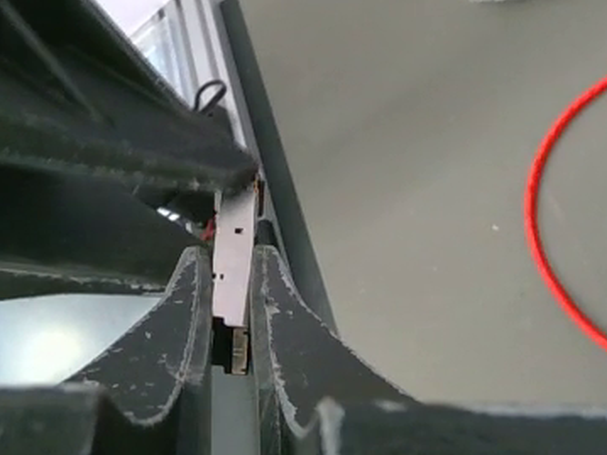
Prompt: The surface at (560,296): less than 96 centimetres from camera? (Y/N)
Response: Y

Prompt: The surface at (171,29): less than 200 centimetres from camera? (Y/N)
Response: Y

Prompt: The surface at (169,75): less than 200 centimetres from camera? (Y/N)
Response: Y

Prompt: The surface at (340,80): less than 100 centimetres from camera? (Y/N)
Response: Y

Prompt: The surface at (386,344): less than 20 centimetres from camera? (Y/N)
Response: N

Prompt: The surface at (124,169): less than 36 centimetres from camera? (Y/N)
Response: Y

